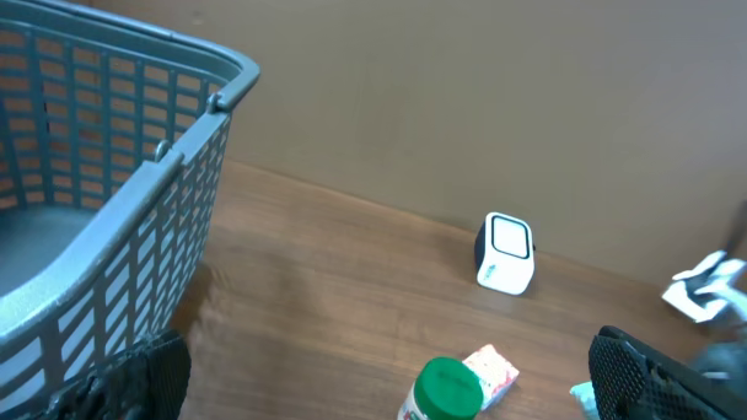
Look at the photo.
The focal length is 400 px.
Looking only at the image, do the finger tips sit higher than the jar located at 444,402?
Yes.
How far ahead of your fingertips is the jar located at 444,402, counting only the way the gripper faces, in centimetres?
18.4 centimetres forward.
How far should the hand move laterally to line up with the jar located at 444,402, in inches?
Maybe 1.9 inches to the right.
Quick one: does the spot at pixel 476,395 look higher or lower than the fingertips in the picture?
The spot at pixel 476,395 is lower in the picture.
